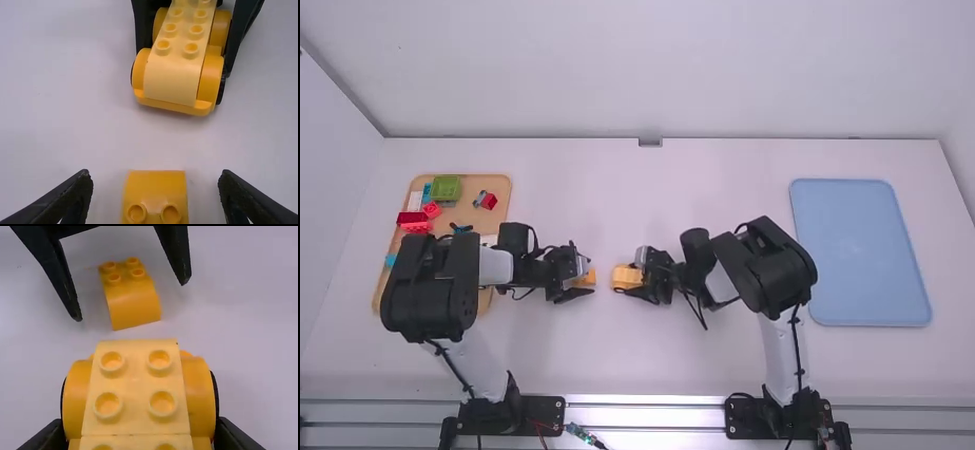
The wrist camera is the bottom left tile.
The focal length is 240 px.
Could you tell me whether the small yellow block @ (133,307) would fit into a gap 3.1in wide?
yes

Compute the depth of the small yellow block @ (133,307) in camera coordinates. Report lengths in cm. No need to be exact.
15cm

